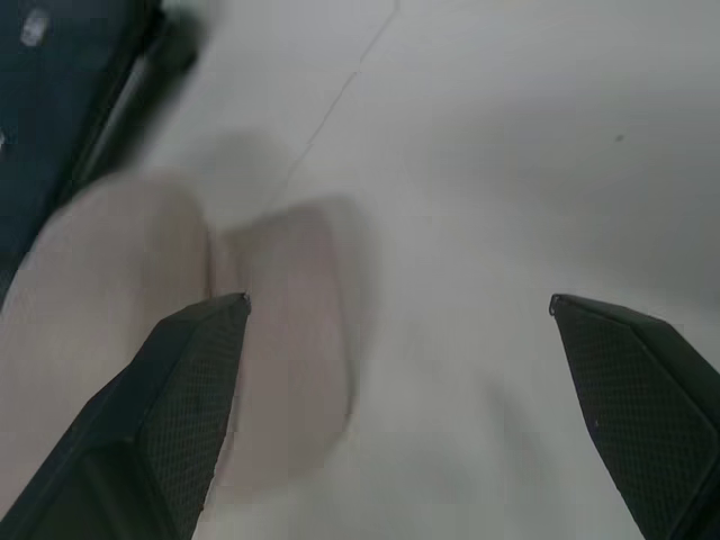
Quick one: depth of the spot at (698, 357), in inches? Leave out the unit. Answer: 2.7
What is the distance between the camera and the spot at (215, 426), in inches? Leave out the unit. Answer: 3.2
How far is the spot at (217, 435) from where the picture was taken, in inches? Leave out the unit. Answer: 3.3
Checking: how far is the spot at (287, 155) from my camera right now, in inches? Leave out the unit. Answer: 13.1
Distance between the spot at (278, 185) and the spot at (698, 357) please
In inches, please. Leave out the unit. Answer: 11.5
